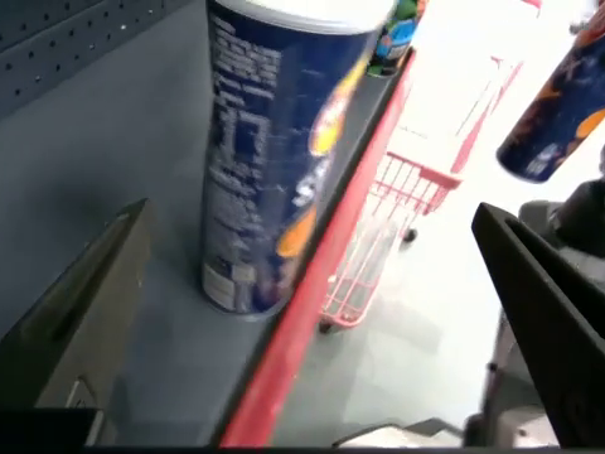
[request] Please tell me whether point (78, 192) or point (455, 221) is farther from the camera.
(1) point (78, 192)
(2) point (455, 221)
[reply] 2
[request] From the camera, how far is point (282, 133)?
(1) 175 millimetres
(2) 374 millimetres
(3) 255 millimetres
[reply] 1
[request] How far does point (478, 377) lie from the point of view of this shot?
(1) 2717 millimetres
(2) 5266 millimetres
(3) 1402 millimetres
(4) 723 millimetres
[reply] 3
[request] camera to point (343, 298) distance pls
(1) 1393 millimetres
(2) 885 millimetres
[reply] 1
[request] farther from camera: point (276, 302) or point (246, 168)?
(1) point (276, 302)
(2) point (246, 168)
[reply] 1
